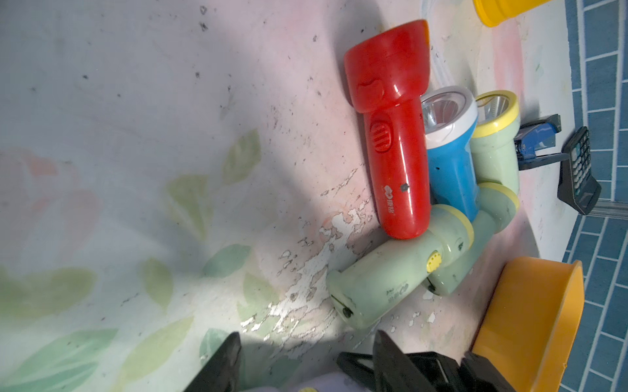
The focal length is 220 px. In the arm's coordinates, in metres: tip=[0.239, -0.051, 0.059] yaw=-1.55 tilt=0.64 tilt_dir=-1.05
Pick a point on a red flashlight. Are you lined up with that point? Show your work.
Red flashlight: at (390, 135)
Where the gripper would land if it went straight down: (264, 285)
Error right in the image ≈ 0.069 m
Error up in the image ≈ 0.084 m
Image right, in the arm's axes = (cos(yaw), sin(yaw)) = (cos(-1.55), sin(-1.55)) = (0.021, -1.000)
Image up, in the arm's axes = (-sin(yaw), cos(yaw)) = (1.000, 0.021)
Move = error right × image right + error up × image up = 0.069 × (0.021, -1.000) + 0.084 × (1.000, 0.021) = (0.085, -0.067) m
Goal = tip + move = (0.239, -0.051) + (0.085, -0.067) = (0.324, -0.118) m
Length of the move = √(0.085² + (-0.067)²) = 0.108 m
Lined up (within 0.02 m)? 0.108 ≥ 0.02, so no
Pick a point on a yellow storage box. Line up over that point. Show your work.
Yellow storage box: at (530, 321)
Where the gripper would land if it went straight down: (264, 285)
Error right in the image ≈ 0.343 m
Error up in the image ≈ -0.124 m
Image right, in the arm's axes = (cos(yaw), sin(yaw)) = (cos(-1.55), sin(-1.55)) = (0.021, -1.000)
Image up, in the arm's axes = (-sin(yaw), cos(yaw)) = (1.000, 0.021)
Move = error right × image right + error up × image up = 0.343 × (0.021, -1.000) + (-0.124) × (1.000, 0.021) = (-0.117, -0.346) m
Goal = tip + move = (0.239, -0.051) + (-0.117, -0.346) = (0.122, -0.397) m
Length of the move = √((-0.117)² + (-0.346)²) = 0.365 m
Lined up before moving (within 0.02 m)? 0.365 ≥ 0.02, so no
